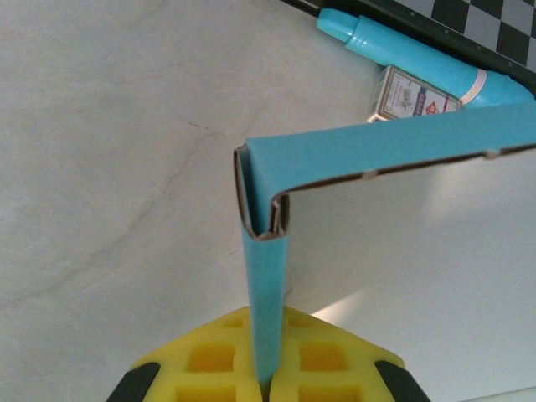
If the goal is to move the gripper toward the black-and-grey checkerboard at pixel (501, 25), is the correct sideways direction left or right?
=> right
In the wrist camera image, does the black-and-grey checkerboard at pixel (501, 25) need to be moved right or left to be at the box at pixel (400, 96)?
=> left
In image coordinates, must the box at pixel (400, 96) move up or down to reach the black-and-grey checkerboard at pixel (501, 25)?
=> up
